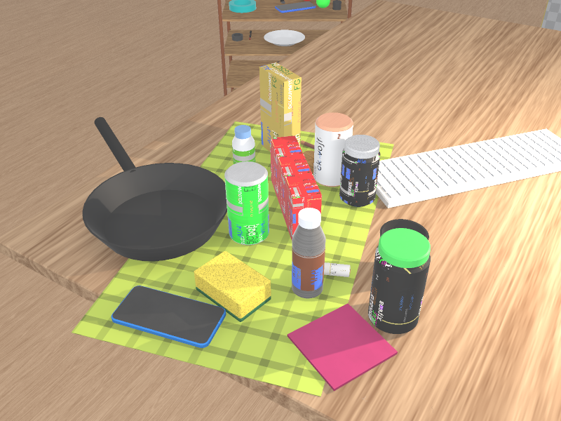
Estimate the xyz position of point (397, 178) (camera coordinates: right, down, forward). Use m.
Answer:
(0.213, -0.058, 1.038)

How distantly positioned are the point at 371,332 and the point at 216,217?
1.128ft

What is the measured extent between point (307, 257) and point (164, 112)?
2.214 meters

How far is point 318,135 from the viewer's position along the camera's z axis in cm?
99.6

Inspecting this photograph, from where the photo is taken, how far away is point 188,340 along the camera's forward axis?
2.460 ft

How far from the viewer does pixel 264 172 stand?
0.864 m

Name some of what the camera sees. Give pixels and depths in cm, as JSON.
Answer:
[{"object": "box", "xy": [279, 103], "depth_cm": 104.8}, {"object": "can", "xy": [247, 202], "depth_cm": 86.0}, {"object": "sponge", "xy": [233, 285], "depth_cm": 78.8}]

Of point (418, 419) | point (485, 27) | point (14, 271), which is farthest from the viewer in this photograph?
point (14, 271)

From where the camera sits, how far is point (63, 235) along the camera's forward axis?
940 millimetres

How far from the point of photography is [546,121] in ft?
4.091

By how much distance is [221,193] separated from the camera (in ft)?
3.210

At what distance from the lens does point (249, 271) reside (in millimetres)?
812

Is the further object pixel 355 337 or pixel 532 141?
pixel 532 141

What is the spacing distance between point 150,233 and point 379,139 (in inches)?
20.66

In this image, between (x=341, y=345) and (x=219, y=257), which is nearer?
(x=341, y=345)

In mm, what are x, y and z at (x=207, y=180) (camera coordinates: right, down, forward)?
(-129, -53, 1008)

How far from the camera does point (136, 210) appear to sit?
985 millimetres

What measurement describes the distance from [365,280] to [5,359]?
48.53 inches
